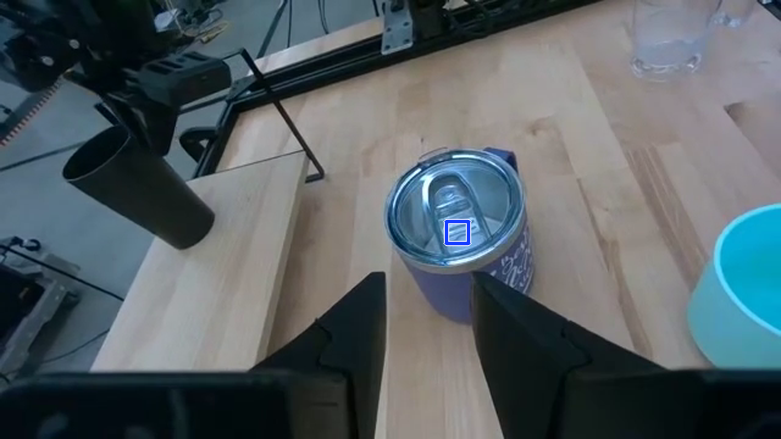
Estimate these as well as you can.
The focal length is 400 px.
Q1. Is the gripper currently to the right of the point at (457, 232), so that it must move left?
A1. nope

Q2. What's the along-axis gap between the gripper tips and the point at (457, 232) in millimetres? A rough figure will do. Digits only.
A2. 151

